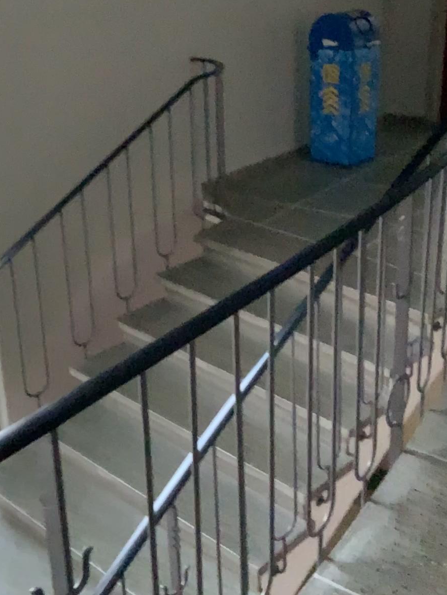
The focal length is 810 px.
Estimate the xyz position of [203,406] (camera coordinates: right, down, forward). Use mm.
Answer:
(-95, 509, 3885)

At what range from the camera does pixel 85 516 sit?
11.5 feet

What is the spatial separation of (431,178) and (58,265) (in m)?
2.45

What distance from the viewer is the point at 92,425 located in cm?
396

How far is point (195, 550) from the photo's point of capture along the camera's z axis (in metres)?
2.69

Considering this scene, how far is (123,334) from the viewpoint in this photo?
4504mm

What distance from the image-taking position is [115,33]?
4.53 meters

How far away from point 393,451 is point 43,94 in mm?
2663

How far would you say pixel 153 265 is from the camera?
185 inches

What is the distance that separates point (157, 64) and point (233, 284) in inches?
59.4

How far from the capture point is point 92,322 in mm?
4567

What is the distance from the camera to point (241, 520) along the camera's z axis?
2.16 meters

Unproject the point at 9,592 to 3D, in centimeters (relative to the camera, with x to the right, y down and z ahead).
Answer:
(-94, 129, 371)

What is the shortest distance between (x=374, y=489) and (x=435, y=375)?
0.62 m

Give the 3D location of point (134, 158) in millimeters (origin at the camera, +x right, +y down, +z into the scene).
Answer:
(-530, -826, 4816)

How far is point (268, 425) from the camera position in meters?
2.20
